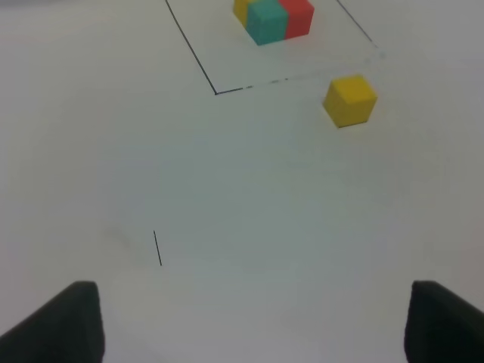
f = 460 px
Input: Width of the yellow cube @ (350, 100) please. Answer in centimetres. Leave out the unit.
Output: 6.0
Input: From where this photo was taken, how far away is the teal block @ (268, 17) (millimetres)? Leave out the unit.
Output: 573
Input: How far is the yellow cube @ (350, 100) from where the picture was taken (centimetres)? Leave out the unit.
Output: 49.6
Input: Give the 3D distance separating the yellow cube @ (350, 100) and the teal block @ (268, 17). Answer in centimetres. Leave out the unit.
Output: 16.4
